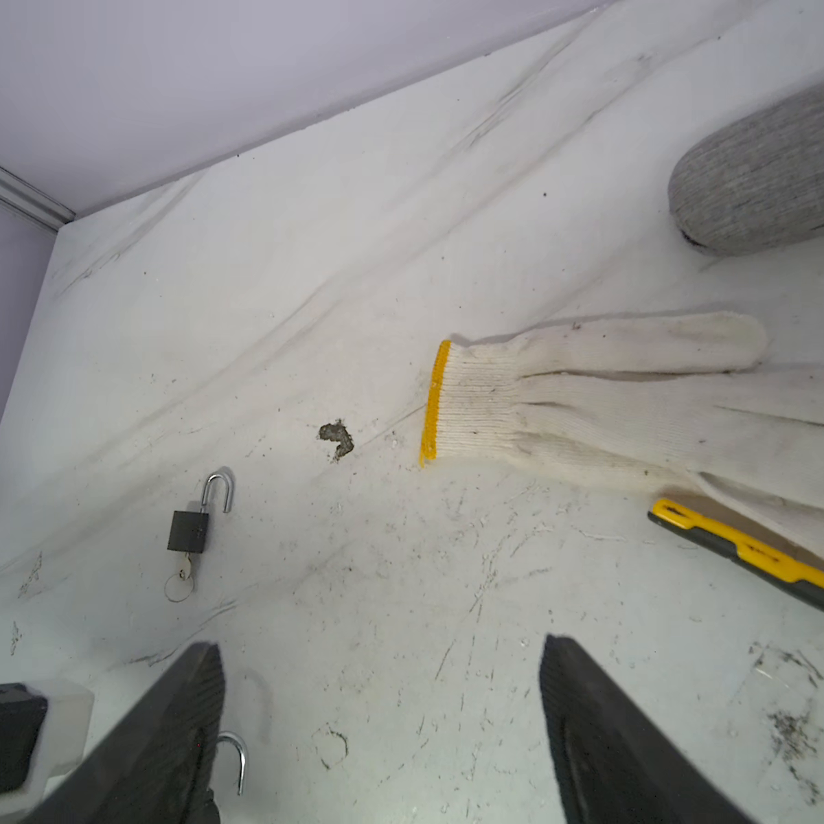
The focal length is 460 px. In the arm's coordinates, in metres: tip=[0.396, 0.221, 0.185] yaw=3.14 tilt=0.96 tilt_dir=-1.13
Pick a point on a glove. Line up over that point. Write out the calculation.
Glove: pixel (592, 404)
Going straight down, the gripper lands at: (547, 618)
Error right in the picture ≈ 0.038 m
Error up in the picture ≈ 0.091 m
Picture right, in the arm's axes = (cos(yaw), sin(yaw)) = (cos(3.14), sin(3.14)) = (-1.000, 0.002)
Picture up, in the arm's axes = (-sin(yaw), cos(yaw)) = (-0.002, -1.000)
Move = error right × picture right + error up × picture up = 0.038 × (-1.000, 0.002) + 0.091 × (-0.002, -1.000) = (-0.038, -0.091) m
Target = tip + move = (0.396, 0.221) + (-0.038, -0.091) = (0.358, 0.130) m
Distance to move = √((-0.038)² + (-0.091)²) = 0.099 m
Already lined up (within 0.02 m)? 0.099 ≥ 0.02, so no
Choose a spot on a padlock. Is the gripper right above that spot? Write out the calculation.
Padlock: pixel (189, 527)
Going straight down, the gripper lands at: (547, 618)
Error right in the picture ≈ -0.250 m
Error up in the picture ≈ 0.055 m
Picture right, in the arm's axes = (cos(yaw), sin(yaw)) = (cos(3.14), sin(3.14)) = (-1.000, 0.002)
Picture up, in the arm's axes = (-sin(yaw), cos(yaw)) = (-0.002, -1.000)
Move = error right × picture right + error up × picture up = -0.250 × (-1.000, 0.002) + 0.055 × (-0.002, -1.000) = (0.250, -0.056) m
Target = tip + move = (0.396, 0.221) + (0.250, -0.056) = (0.646, 0.165) m
Distance to move = √(0.250² + (-0.056)²) = 0.256 m
Lined up (within 0.02 m)? 0.256 ≥ 0.02, so no
